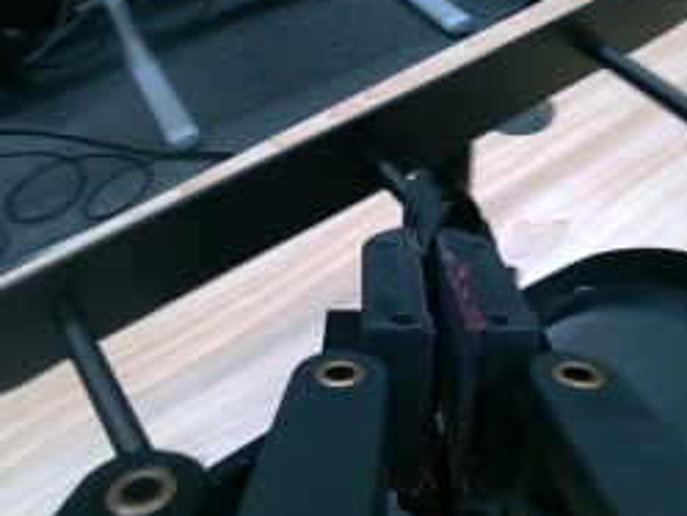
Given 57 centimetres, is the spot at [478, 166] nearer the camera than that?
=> yes
